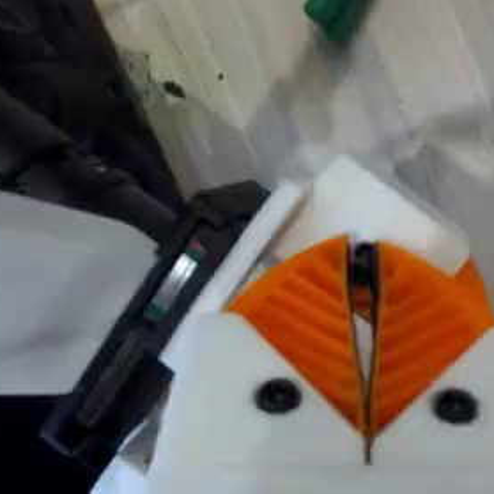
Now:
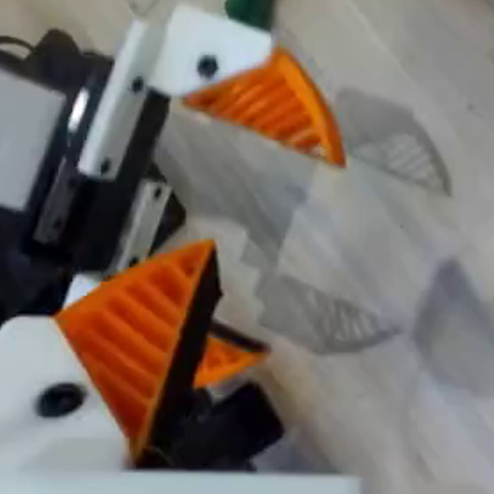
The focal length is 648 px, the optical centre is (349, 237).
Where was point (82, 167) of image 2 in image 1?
[159, 359]
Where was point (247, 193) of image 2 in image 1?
hidden
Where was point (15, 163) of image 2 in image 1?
[65, 349]
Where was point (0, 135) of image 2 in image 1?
[53, 320]
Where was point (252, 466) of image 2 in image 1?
out of view
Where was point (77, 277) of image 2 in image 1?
[117, 462]
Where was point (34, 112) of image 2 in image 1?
[104, 283]
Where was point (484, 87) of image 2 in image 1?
out of view
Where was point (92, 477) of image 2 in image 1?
on the gripper
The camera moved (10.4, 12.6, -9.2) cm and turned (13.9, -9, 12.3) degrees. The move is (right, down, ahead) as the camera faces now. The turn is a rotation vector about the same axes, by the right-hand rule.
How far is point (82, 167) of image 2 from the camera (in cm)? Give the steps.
Same point in image 1: (159, 359)
Lens distortion: small
Corrected for the turn = (159, 359) rotated by (-13.9, 9, -12.3) degrees = (303, 556)
Parallax in y = 556 - 167 = 389 px
Pixels from centre = 556 - 237 = 319 px
Depth = (focal length × move down - pixels from centre × move ahead) / parallax = (648 × 12.6 - 319 × (-9.2)) / 389 = (8164.8 - (-2934.8)) / 389 = 11099.6 / 389 = 28.5 cm
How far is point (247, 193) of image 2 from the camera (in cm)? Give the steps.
Same point in image 1: hidden, so can't triangulate
Depth by eye ≈ 48.0 cm
